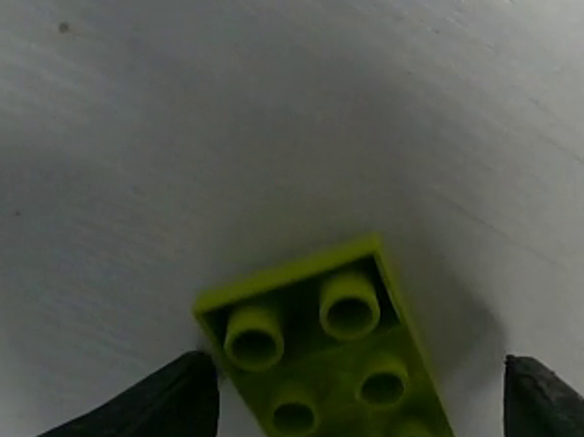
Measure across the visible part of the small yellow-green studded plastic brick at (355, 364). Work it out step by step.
True span ≈ 3.1 cm
Edge pixels: (248, 403), (417, 342)
Apparent span = sqrt((417 - 248)^2 + (403 - 342)^2) = 180 px
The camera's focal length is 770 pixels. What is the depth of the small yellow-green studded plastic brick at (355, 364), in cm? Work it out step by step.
Depth = focal length * true span / apparent span = 770 * 3.1 / 180 = 13.3 cm
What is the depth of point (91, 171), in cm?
12.7
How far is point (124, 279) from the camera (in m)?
0.14
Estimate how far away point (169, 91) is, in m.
0.12
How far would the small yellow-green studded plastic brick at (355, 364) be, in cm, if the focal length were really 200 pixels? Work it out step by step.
Depth = focal length * true span / apparent span = 200 * 3.1 / 180 = 3.4 cm
